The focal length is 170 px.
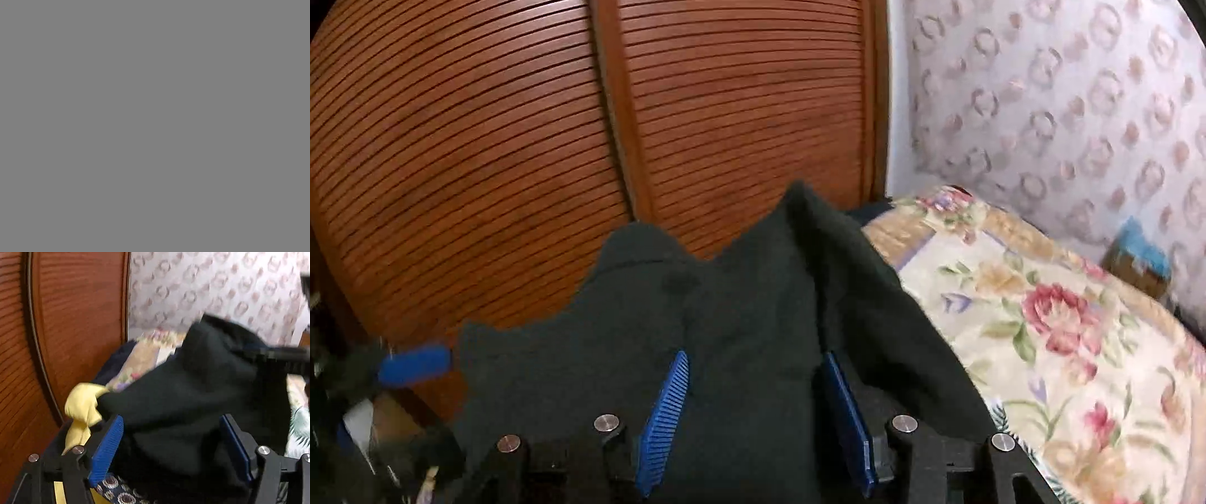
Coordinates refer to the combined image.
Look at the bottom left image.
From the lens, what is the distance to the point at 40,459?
6.9cm

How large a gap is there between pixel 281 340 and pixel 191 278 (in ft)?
4.439

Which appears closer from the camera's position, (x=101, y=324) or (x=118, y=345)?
(x=101, y=324)

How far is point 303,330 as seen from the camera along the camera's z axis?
147.9cm

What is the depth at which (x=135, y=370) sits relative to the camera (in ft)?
2.671

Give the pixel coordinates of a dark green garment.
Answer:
(181, 388)

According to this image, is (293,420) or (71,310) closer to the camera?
(293,420)

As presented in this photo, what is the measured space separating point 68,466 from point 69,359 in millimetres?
655

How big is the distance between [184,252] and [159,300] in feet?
2.217

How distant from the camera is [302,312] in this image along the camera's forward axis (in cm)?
137.2

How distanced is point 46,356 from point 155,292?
166.0 centimetres

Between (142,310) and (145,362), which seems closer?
(145,362)

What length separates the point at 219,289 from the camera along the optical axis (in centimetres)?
161.4

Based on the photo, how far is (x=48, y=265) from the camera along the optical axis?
36.5 cm

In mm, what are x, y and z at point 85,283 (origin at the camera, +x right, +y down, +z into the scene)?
(-308, -401, 593)

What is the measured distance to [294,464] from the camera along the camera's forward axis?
0.056 metres

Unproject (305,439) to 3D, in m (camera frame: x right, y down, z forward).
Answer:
(0.283, 0.121, 0.206)

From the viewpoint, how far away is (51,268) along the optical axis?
382mm
